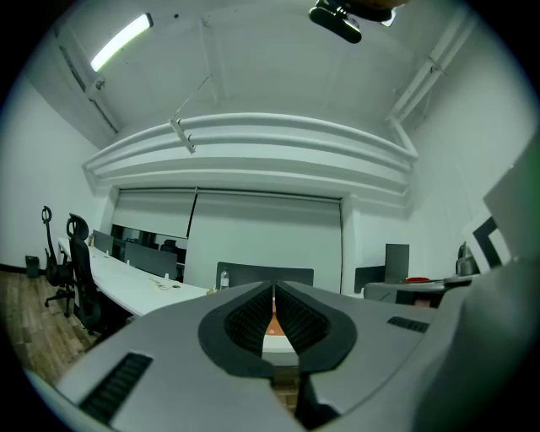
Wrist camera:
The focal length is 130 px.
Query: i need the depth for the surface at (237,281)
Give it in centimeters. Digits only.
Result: 94.5
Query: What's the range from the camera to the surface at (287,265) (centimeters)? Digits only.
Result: 123.5
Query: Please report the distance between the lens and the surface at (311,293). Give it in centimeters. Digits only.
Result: 8.2
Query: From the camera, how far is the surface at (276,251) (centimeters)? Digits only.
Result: 126.8
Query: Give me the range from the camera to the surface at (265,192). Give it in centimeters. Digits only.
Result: 139.7
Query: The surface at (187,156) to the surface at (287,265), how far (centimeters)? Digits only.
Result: 159.1
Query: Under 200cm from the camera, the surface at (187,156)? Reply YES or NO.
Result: YES
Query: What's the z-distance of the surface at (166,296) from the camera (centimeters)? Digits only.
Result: 61.5
